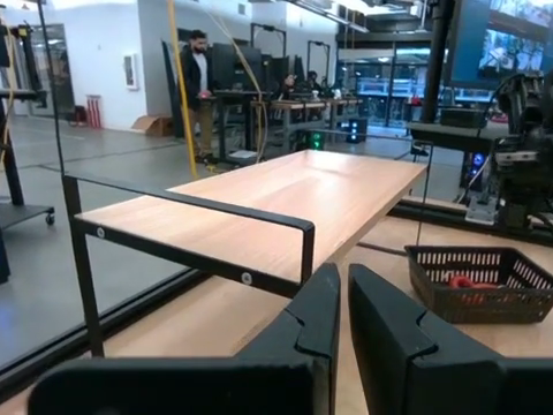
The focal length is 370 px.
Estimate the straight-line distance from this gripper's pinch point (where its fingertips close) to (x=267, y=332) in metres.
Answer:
0.046

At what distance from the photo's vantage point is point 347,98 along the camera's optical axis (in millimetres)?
4304

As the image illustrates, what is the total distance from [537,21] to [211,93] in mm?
3113

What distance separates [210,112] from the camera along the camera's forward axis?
3.978m

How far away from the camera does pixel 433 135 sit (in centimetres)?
115.5

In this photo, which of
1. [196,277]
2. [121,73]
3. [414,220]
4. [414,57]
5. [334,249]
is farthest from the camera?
[121,73]

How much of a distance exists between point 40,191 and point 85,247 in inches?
138.93

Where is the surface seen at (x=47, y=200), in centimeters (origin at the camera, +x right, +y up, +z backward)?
(-182.9, 5.9, -313.8)

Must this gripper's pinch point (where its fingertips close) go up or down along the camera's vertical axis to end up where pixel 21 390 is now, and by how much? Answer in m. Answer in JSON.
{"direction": "down", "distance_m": 0.132}

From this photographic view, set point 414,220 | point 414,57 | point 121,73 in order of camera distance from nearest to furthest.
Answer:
1. point 414,220
2. point 414,57
3. point 121,73

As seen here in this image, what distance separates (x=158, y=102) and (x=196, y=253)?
17.954ft

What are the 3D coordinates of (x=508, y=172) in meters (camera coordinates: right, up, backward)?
(0.338, 0.051, -0.515)

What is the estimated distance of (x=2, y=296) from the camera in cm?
197.1

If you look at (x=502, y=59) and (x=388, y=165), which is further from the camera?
(x=502, y=59)

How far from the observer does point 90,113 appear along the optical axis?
5.397 meters

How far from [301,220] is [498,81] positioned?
122.6 centimetres

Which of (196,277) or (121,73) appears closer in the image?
(196,277)

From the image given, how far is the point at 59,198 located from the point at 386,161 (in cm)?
327.1

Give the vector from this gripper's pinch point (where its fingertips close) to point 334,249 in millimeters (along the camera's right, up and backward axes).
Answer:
(20, -8, -138)

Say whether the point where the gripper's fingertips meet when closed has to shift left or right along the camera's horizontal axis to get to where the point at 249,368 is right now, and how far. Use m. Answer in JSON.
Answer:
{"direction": "left", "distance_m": 0.022}

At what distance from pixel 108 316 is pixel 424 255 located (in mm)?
382

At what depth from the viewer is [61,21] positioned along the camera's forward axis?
5192 millimetres

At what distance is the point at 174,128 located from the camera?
5.396 m

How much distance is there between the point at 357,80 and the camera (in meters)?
4.368

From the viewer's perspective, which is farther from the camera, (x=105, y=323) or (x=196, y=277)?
(x=196, y=277)

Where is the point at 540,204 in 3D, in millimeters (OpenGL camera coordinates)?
(480, 5, -636)

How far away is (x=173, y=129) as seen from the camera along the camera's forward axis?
17.780 ft
